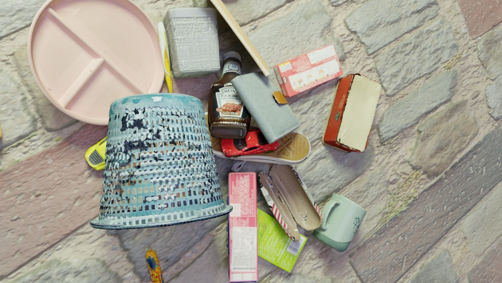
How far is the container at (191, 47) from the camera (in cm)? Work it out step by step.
Endpoints: (191, 7), (191, 77)
Actual size ≈ 13.2 cm
Size in the image = 77 - 7 = 70 px
Focal length ≈ 360 px
Distance from the camera = focal length · actual size / size in the image = 360 · 13.2 / 70 = 67.9 cm
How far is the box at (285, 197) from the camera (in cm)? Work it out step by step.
Endpoints: (274, 164), (312, 230)
Actual size ≈ 15.9 cm
Size in the image = √((312 - 274)² + (230 - 164)²) = 76 px
Distance from the camera = focal length · actual size / size in the image = 360 · 15.9 / 76 = 75.3 cm
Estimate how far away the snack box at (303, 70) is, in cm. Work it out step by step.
Endpoints: (278, 83), (338, 59)
Actual size ≈ 14.4 cm
Size in the image = √((338 - 278)² + (83 - 59)²) = 65 px
Distance from the camera = focal length · actual size / size in the image = 360 · 14.4 / 65 = 79.8 cm
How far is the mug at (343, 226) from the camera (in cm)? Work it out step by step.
Endpoints: (350, 199), (327, 244)
Actual size ≈ 11.0 cm
Size in the image = √((350 - 327)² + (244 - 199)²) = 51 px
Distance from the camera = focal length · actual size / size in the image = 360 · 11.0 / 51 = 77.6 cm
